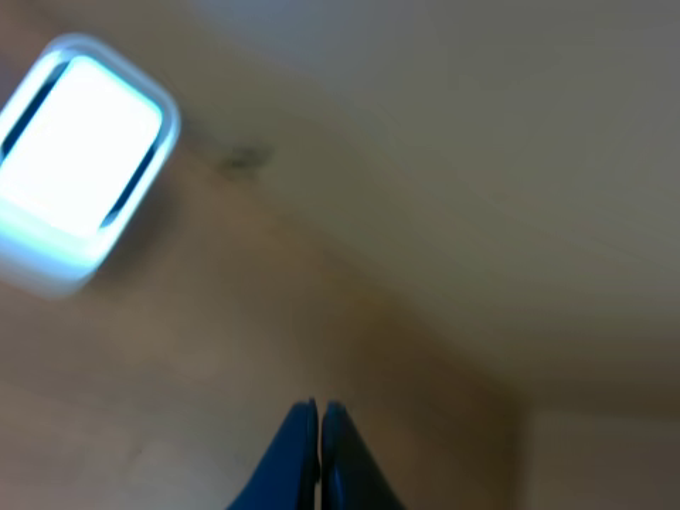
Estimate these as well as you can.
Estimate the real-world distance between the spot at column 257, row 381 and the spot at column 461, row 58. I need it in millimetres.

313

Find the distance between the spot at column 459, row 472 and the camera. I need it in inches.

24.8

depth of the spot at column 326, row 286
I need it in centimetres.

50.7

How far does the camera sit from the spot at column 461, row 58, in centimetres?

28.0

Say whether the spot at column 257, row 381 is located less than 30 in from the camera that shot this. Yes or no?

yes

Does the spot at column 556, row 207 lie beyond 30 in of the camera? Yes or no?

no

